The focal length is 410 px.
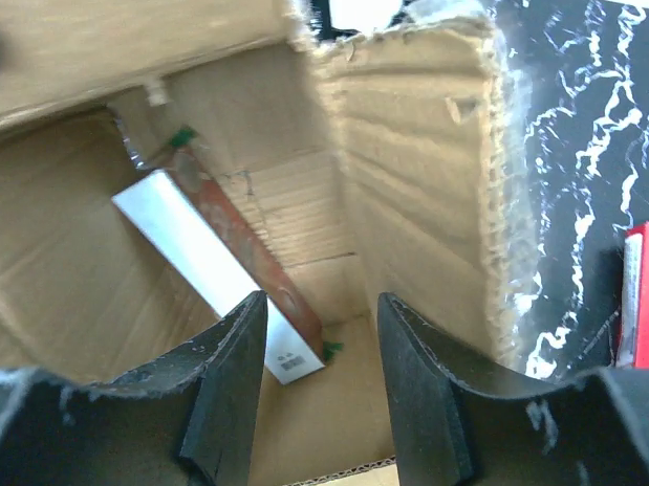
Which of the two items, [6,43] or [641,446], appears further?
[6,43]

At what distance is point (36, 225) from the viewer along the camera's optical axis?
0.625 feet

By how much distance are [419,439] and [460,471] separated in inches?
0.89

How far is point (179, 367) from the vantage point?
0.270 ft

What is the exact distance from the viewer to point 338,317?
1.231ft

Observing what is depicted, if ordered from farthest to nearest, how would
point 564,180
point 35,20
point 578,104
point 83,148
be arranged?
point 578,104 → point 564,180 → point 83,148 → point 35,20

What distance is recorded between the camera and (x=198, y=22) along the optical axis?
0.11 meters

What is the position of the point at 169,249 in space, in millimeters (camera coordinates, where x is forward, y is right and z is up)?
(273, -103, -5)

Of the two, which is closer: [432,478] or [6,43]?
[432,478]

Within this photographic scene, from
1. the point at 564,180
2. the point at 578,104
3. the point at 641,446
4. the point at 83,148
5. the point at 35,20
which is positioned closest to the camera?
the point at 641,446

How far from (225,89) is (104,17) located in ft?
0.58

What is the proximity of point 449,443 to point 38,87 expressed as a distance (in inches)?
5.26

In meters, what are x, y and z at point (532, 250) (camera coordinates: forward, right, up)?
(0.410, 0.209, -0.008)

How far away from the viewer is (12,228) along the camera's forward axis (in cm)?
17.7

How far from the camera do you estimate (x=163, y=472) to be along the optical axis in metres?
0.06

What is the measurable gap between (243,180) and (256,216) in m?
0.03

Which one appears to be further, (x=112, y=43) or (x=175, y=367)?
(x=112, y=43)

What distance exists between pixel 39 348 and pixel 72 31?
13.7 cm

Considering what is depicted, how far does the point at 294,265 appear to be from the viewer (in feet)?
1.14

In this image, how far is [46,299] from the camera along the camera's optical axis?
0.612ft

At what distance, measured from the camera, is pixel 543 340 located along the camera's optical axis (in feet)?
1.23

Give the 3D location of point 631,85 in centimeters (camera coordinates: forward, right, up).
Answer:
(48.3, 36.5, 18.7)

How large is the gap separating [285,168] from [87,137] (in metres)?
0.13
